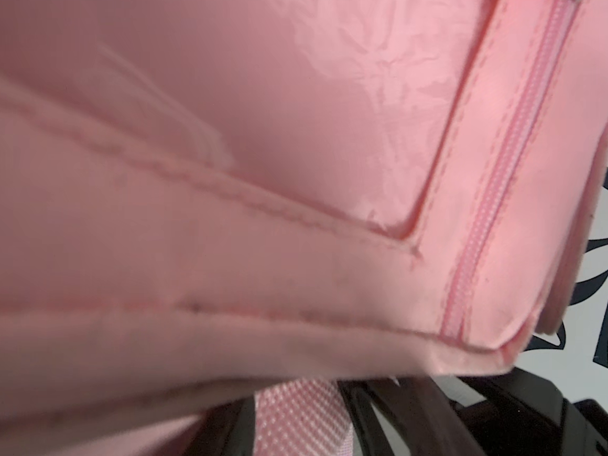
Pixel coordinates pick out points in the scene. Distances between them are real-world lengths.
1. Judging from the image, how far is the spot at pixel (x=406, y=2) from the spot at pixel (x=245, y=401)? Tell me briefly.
Close to 92 millimetres.
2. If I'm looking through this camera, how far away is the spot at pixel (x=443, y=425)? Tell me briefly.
Somewhere near 74 millimetres.
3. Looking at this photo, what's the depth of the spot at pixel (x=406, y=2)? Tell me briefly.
Around 69 millimetres.
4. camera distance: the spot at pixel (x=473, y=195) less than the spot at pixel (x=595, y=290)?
Yep
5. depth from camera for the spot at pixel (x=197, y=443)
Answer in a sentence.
It's 74 millimetres away.
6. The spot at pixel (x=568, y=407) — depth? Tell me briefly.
Roughly 129 millimetres.
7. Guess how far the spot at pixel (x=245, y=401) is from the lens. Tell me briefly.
Maybe 90 millimetres.
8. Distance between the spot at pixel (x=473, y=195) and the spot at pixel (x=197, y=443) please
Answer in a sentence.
The distance is about 88 millimetres.
